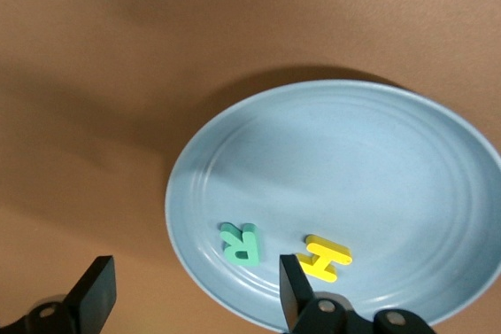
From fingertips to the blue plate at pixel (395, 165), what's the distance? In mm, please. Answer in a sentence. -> The blue plate at pixel (395, 165) is located 123 millimeters from the end effector's fingertips.
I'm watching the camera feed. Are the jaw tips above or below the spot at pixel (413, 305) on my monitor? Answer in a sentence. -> In the picture, the jaw tips are above the spot at pixel (413, 305).
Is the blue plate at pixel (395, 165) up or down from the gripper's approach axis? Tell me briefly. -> Go up.
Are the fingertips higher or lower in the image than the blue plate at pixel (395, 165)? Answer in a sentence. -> In the image, the fingertips appear lower than the blue plate at pixel (395, 165).
